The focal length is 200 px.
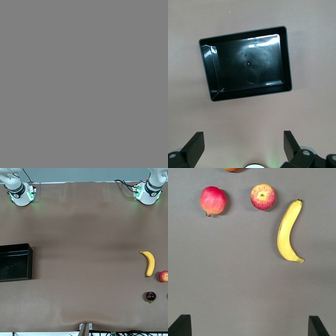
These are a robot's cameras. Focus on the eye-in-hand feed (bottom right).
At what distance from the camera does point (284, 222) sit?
0.579 metres

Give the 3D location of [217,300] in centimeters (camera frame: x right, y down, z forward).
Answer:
(-11.9, 16.6, 69.0)

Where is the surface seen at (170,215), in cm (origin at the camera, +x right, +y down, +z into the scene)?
(-26.1, -11.8, 65.3)

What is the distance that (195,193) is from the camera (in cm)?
63.1

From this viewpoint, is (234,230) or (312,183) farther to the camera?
(234,230)

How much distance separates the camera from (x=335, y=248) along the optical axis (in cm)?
61.0

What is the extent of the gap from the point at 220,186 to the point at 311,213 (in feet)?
0.959

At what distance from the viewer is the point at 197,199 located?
633 millimetres

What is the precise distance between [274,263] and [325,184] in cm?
28.7

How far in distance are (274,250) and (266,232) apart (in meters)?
0.061

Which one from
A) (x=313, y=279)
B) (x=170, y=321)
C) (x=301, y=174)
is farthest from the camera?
(x=170, y=321)

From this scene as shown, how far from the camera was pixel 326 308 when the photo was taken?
2.129 ft

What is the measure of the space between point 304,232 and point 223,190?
0.285 m

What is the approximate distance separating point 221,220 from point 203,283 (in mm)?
225

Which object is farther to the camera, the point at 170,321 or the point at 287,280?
the point at 170,321

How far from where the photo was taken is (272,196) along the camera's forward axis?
1.802ft

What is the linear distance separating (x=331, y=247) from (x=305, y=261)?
3.56 inches

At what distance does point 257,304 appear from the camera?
0.676m

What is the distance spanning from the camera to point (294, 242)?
24.51 inches

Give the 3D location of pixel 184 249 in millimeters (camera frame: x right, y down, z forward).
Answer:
(-222, -10, 669)

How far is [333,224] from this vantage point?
0.597 m

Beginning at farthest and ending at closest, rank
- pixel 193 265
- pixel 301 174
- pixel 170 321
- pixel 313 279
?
pixel 170 321, pixel 193 265, pixel 313 279, pixel 301 174

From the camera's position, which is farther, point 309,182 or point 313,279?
point 313,279
